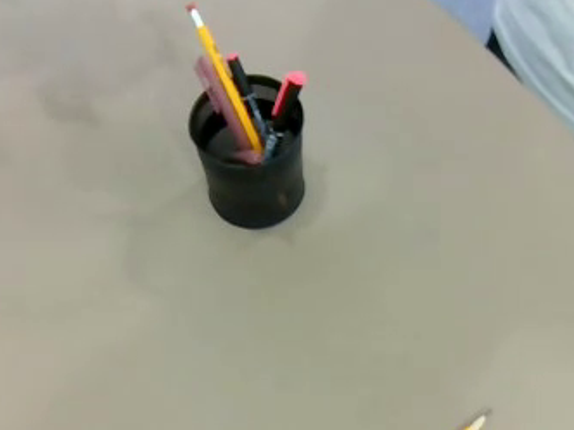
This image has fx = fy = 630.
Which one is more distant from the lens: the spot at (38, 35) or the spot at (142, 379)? Ranking the spot at (38, 35) and the spot at (142, 379) by depth, the farther comes out as the spot at (38, 35).
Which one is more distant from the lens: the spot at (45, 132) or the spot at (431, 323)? Ranking the spot at (45, 132) and the spot at (431, 323) by depth, the farther comes out as the spot at (45, 132).
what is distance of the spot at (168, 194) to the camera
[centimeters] The distance from the camera to the spot at (168, 194) is 53.7 cm.
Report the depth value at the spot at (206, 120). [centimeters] The spot at (206, 120) appears at a camera distance of 46.8 cm.
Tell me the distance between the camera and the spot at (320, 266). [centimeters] The spot at (320, 266) is at a depth of 50.1 cm.
